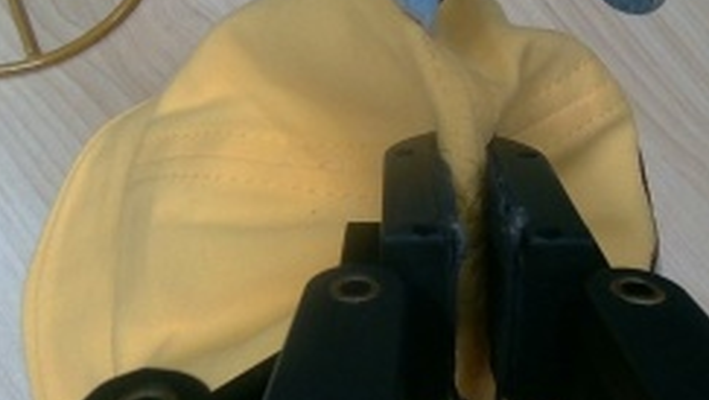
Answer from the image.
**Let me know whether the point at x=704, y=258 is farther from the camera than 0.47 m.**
No

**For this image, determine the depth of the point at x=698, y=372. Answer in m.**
0.059 m

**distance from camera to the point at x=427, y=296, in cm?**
8.1 cm

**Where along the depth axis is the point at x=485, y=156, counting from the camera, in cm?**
10.9 cm

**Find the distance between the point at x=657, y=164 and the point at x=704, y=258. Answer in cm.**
5.3 cm

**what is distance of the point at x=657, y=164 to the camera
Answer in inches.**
12.7 in

